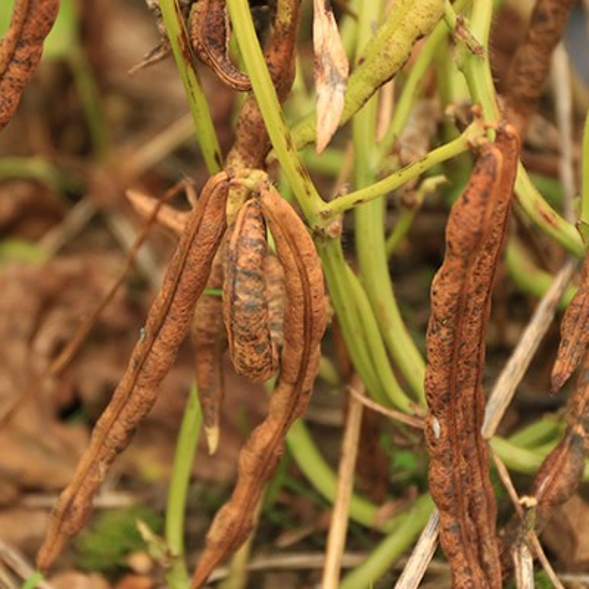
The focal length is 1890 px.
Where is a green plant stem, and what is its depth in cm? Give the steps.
Location: (401, 175)
Opposite edges: (320, 221), (482, 131)
Span in the image = √((482 - 320)² + (221 - 131)²) = 185 px
Actual span ≈ 3.7 cm
Distance = focal length · actual span / span in the image = 1890 · 3.7 / 185 = 37.8 cm
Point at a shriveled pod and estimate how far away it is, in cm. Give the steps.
Location: (209, 352)
Opposite edges: (209, 452), (223, 242)
Span in the image = √((223 - 209)² + (452 - 242)²) = 210 px
Actual span ≈ 4.7 cm
Distance = focal length · actual span / span in the image = 1890 · 4.7 / 210 = 42.3 cm
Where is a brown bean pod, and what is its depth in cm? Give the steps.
Location: (145, 364)
Opposite edges: (44, 567), (227, 175)
Span in the image = √((227 - 44)² + (567 - 175)²) = 433 px
Actual span ≈ 9.2 cm
Distance = focal length · actual span / span in the image = 1890 · 9.2 / 433 = 40.2 cm
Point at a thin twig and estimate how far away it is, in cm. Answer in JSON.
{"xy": [71, 342], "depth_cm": 48.0}
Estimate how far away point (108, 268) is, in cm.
58.1
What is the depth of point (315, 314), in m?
0.382
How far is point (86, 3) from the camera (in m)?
0.650
